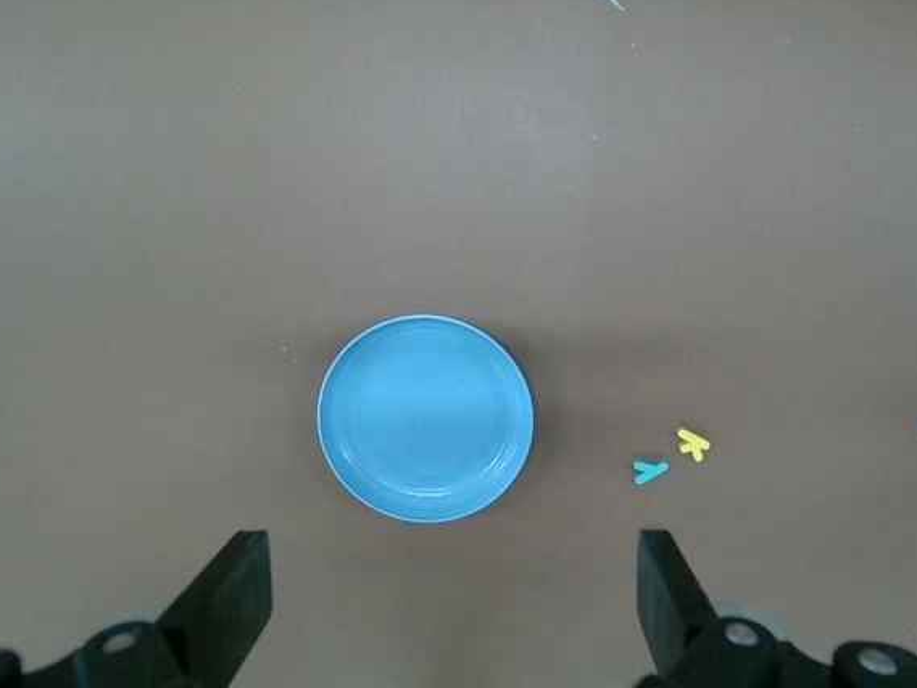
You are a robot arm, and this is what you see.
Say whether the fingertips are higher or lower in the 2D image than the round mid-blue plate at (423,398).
lower
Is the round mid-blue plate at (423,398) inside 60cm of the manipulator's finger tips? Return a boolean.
true
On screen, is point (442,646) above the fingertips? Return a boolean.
false
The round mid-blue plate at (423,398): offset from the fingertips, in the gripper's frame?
left 5.8cm, down 5.9cm, forward 41.7cm
